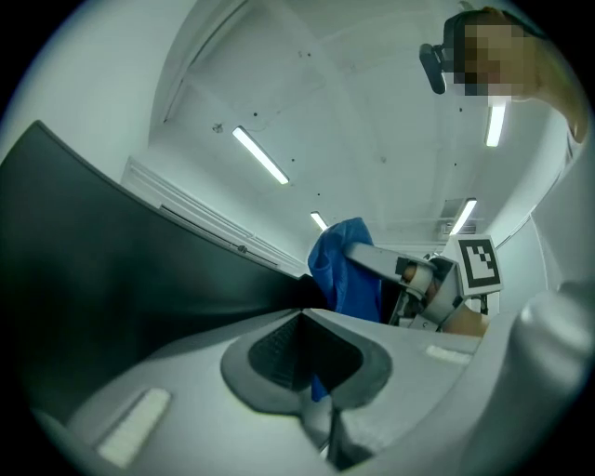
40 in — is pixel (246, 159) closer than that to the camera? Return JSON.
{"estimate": false}

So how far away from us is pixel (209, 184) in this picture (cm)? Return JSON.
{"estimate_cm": 251.1}

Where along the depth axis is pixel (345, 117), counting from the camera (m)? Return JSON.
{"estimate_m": 1.625}

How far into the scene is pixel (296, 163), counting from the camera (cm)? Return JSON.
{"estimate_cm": 261.2}

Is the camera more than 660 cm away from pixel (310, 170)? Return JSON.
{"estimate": false}

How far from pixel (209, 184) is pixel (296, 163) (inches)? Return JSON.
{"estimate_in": 72.2}

